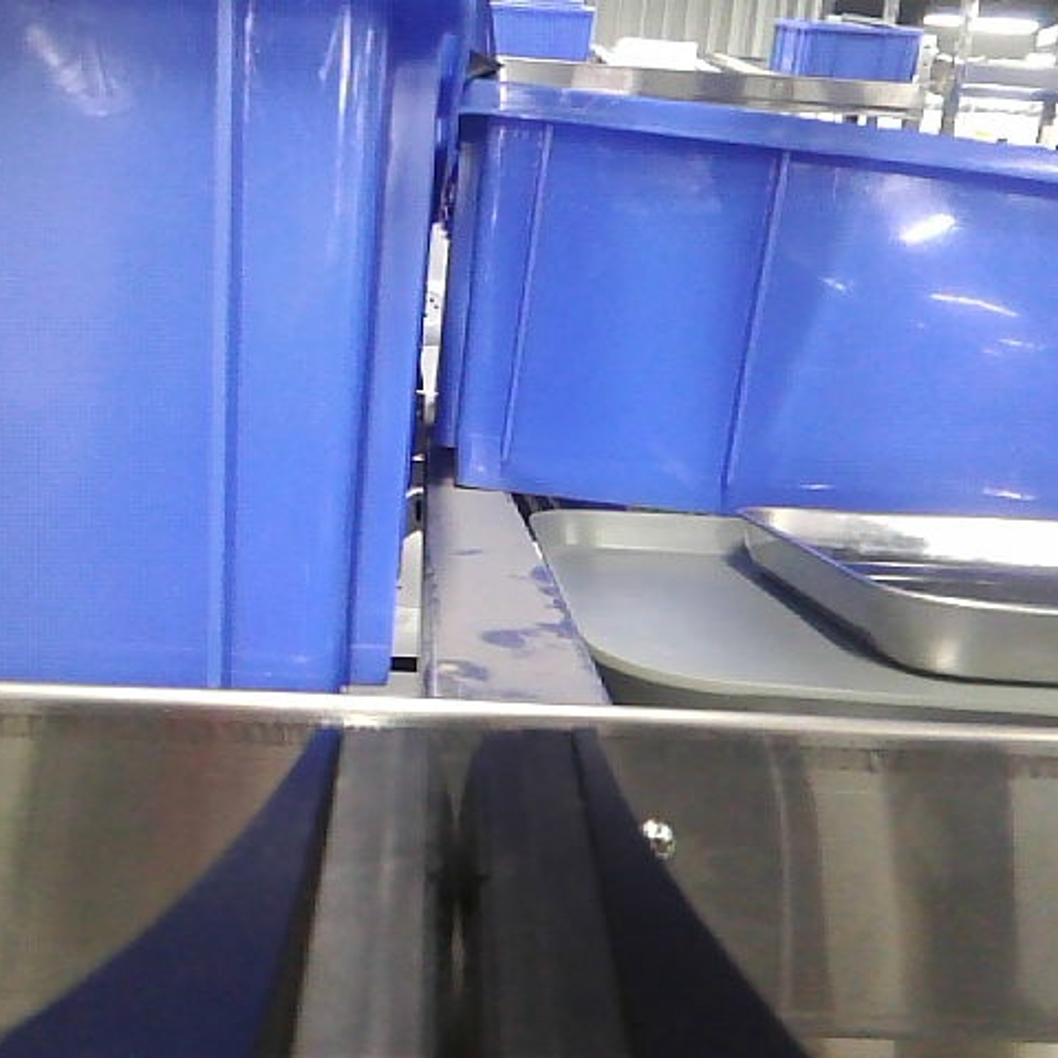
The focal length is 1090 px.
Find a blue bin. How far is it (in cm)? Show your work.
Pixel: (796, 309)
Opposite edges: (795, 506), (836, 125)
Apparent size = sqrt((836 - 795)^2 + (506 - 125)^2) = 383 px
Physical size ≈ 16.2 cm
Depth = focal length * physical size / apparent size = 1090 * 16.2 / 383 = 46.1 cm
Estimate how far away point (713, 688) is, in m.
0.34
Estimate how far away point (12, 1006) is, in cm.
21.4
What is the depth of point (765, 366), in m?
0.49
